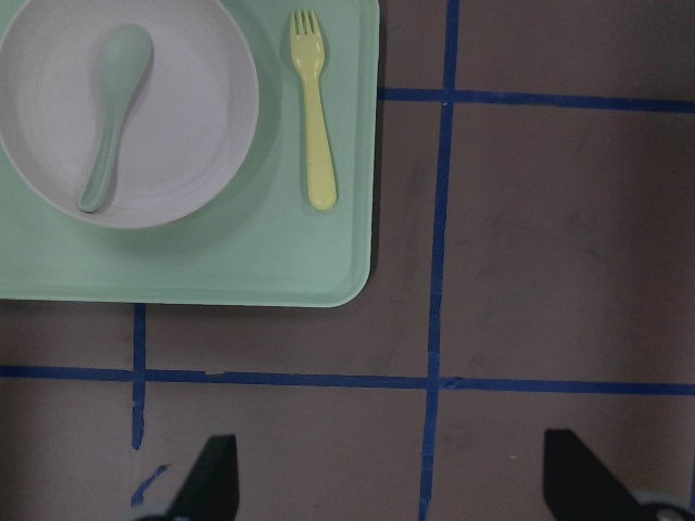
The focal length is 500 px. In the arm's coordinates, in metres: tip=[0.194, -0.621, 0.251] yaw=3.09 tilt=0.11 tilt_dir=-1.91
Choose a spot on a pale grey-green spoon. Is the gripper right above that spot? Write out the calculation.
Pale grey-green spoon: pixel (126, 54)
Going straight down, the gripper lands at: (357, 332)
Offset right in the picture: about -0.174 m
Offset up in the picture: about 0.225 m
Picture right, in the arm's axes = (cos(yaw), sin(yaw)) = (cos(3.09), sin(3.09)) = (-0.999, 0.052)
Picture up, in the arm's axes = (-sin(yaw), cos(yaw)) = (-0.052, -0.999)
Move = offset right * picture right + offset up * picture up = -0.174 * (-0.999, 0.052) + 0.225 * (-0.052, -0.999) = (0.162, -0.234) m
New position = tip + move = (0.194, -0.621) + (0.162, -0.234) = (0.356, -0.855) m
Distance to move = sqrt(0.162^2 + (-0.234)^2) = 0.285 m
Lined up (within 0.02 m)? 0.285 >= 0.02, so no
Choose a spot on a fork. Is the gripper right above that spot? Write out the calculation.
Fork: pixel (305, 32)
Going straight down, the gripper lands at: (357, 332)
Offset right in the picture: about -0.035 m
Offset up in the picture: about 0.240 m
Picture right, in the arm's axes = (cos(yaw), sin(yaw)) = (cos(3.09), sin(3.09)) = (-0.999, 0.052)
Picture up, in the arm's axes = (-sin(yaw), cos(yaw)) = (-0.052, -0.999)
Move = offset right * picture right + offset up * picture up = -0.035 * (-0.999, 0.052) + 0.240 * (-0.052, -0.999) = (0.022, -0.242) m
New position = tip + move = (0.194, -0.621) + (0.022, -0.242) = (0.216, -0.863) m
Distance to move = sqrt(0.022^2 + (-0.242)^2) = 0.243 m
Lined up (within 0.02 m)? 0.243 >= 0.02, so no
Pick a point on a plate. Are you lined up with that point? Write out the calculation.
Plate: pixel (189, 129)
Going straight down, the gripper lands at: (357, 332)
Offset right in the picture: about -0.130 m
Offset up in the picture: about 0.169 m
Picture right, in the arm's axes = (cos(yaw), sin(yaw)) = (cos(3.09), sin(3.09)) = (-0.999, 0.052)
Picture up, in the arm's axes = (-sin(yaw), cos(yaw)) = (-0.052, -0.999)
Move = offset right * picture right + offset up * picture up = -0.130 * (-0.999, 0.052) + 0.169 * (-0.052, -0.999) = (0.121, -0.176) m
New position = tip + move = (0.194, -0.621) + (0.121, -0.176) = (0.315, -0.797) m
Distance to move = sqrt(0.121^2 + (-0.176)^2) = 0.214 m
Lined up (within 0.02 m)? 0.214 >= 0.02, so no
